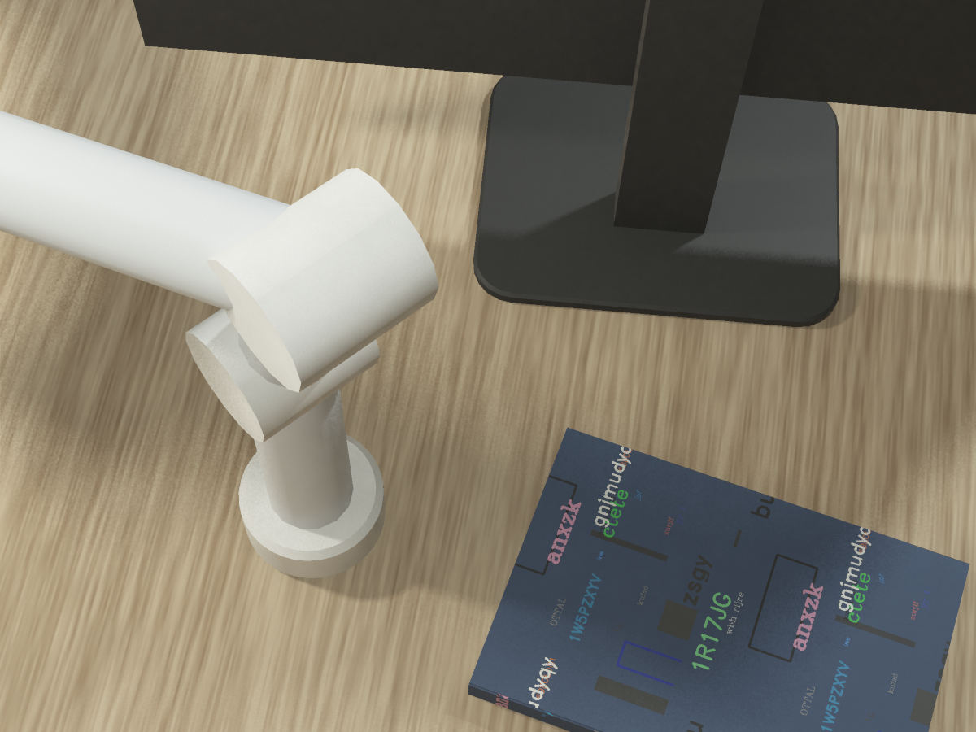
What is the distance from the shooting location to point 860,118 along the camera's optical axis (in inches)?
41.53

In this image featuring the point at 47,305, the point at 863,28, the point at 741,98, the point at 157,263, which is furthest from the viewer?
the point at 741,98

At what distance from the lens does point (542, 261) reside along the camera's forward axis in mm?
990

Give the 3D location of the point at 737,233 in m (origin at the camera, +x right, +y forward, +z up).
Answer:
(0.151, 1.001, 0.080)

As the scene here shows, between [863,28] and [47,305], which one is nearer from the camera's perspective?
[863,28]

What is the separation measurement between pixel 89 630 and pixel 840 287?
1.573 feet

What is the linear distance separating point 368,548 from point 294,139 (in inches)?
11.15

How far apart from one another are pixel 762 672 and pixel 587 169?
0.33m

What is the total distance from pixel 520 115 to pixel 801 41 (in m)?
0.22

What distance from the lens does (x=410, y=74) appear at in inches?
41.89

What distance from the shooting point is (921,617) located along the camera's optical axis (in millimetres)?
883

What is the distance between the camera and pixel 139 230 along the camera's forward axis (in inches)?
24.56

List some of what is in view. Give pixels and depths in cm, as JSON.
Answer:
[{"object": "book", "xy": [711, 609], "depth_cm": 88.3}]

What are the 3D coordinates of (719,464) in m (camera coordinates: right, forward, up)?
(0.132, 0.942, -0.056)

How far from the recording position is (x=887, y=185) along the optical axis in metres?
1.03

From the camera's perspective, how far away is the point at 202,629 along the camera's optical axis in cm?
89.2

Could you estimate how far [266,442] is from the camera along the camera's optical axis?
2.601 feet
